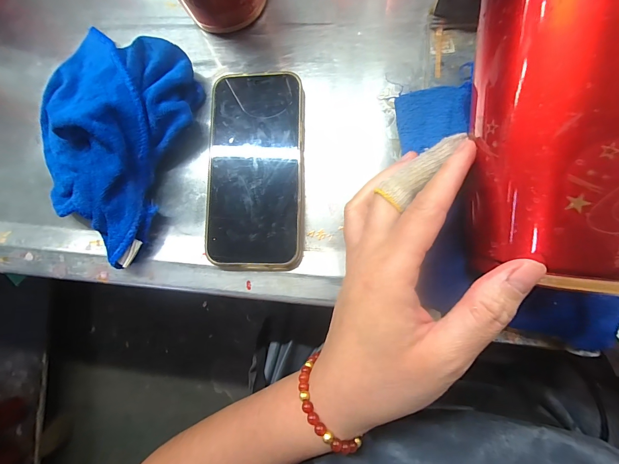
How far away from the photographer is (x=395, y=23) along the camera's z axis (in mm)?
255

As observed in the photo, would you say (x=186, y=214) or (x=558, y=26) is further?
(x=186, y=214)

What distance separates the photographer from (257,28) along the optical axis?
0.268 meters

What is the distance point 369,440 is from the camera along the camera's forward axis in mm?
191

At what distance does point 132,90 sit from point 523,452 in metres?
0.352

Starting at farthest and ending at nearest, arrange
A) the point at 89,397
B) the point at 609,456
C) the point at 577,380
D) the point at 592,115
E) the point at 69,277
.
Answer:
the point at 89,397, the point at 577,380, the point at 69,277, the point at 609,456, the point at 592,115

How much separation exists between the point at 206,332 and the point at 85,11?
0.863 m

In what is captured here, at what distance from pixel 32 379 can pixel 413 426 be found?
1.094 metres

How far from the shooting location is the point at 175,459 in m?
0.220

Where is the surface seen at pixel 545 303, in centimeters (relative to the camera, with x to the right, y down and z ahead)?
(14.4, 4.4, 18.7)

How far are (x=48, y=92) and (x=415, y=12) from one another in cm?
32.2

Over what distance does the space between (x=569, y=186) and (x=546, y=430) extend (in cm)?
16.1

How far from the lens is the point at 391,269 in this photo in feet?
0.493

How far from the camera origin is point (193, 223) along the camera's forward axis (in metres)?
0.265

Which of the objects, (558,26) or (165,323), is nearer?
(558,26)

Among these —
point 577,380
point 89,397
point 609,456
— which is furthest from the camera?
point 89,397

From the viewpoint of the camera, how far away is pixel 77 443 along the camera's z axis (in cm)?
88.4

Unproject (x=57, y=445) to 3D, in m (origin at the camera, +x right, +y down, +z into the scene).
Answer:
(-0.708, 0.601, 0.861)

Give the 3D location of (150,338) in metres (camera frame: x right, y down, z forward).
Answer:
(-0.511, 0.344, 0.985)

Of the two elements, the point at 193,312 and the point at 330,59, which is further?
the point at 193,312

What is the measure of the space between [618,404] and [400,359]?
344mm

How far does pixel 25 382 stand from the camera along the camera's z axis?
2.745 feet

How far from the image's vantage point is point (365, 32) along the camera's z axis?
0.845 ft
